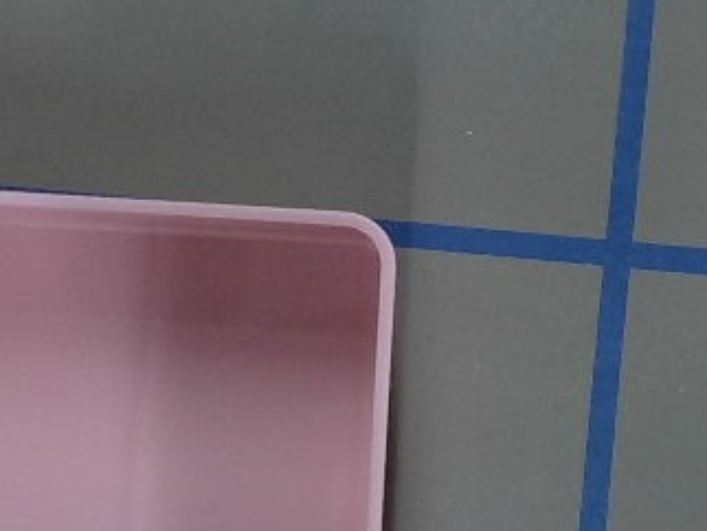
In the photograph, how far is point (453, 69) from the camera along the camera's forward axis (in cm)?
38.9

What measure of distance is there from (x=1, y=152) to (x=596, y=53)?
0.783 feet

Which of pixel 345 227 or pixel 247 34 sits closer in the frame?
pixel 345 227

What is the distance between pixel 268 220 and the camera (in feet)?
0.97

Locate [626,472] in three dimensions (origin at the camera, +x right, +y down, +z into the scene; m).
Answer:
(0.104, 0.079, 0.386)

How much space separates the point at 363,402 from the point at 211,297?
0.07 meters

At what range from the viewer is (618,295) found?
384mm

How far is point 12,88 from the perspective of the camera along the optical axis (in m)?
0.41

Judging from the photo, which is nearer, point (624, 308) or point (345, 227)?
point (345, 227)

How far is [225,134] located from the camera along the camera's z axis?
400mm

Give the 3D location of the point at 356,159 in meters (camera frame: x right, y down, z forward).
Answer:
(0.001, -0.042, 0.394)

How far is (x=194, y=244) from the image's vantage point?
1.312ft

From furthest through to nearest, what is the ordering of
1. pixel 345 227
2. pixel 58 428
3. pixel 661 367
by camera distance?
pixel 58 428 > pixel 661 367 > pixel 345 227

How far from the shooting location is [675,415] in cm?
38.3

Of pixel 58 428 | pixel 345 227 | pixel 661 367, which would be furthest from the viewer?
pixel 58 428

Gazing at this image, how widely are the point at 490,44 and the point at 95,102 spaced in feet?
0.52

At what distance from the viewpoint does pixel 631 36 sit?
0.38m

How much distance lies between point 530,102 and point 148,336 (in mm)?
175

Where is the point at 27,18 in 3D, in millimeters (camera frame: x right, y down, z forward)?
(-131, -100, 408)

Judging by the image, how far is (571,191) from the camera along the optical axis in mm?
385

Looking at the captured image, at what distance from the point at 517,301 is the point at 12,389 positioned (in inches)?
7.96

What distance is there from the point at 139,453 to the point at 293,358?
0.07 meters
